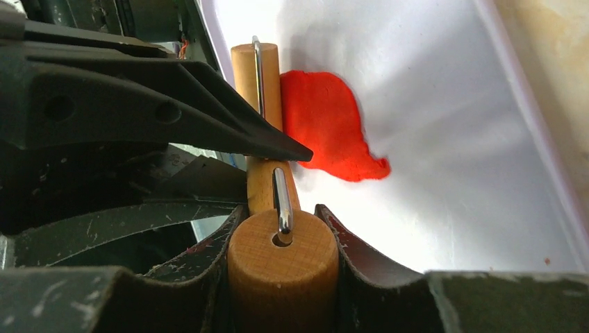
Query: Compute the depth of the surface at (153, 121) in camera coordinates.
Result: 10.5 centimetres
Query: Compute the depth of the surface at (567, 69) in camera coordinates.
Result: 8.9 centimetres
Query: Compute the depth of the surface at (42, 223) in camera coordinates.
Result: 9.6 centimetres
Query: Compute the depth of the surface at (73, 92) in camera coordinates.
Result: 8.1 centimetres
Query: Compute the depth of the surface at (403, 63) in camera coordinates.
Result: 13.3 centimetres
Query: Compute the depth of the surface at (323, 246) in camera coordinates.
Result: 7.6 centimetres
